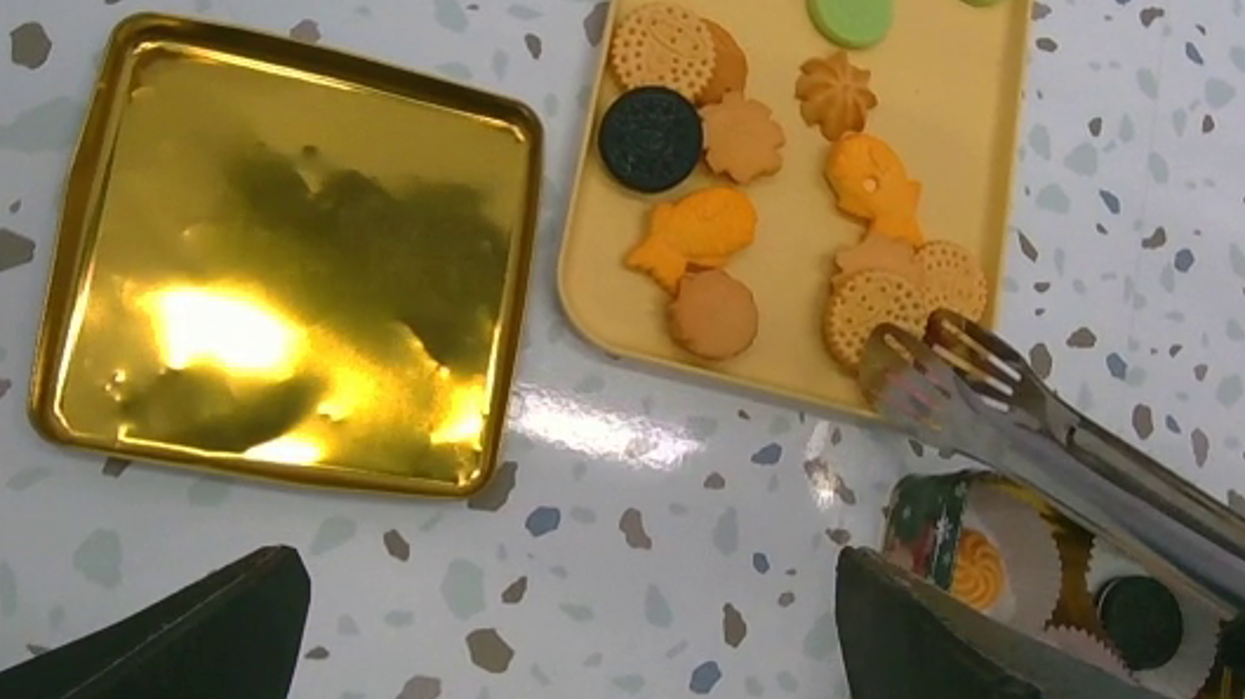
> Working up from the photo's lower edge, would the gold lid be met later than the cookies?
No
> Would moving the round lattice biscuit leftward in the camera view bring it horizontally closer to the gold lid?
Yes
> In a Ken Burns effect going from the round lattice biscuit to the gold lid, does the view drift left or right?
Left
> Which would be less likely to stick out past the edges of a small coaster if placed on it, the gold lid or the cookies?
The cookies
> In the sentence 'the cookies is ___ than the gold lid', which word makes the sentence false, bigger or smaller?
Bigger
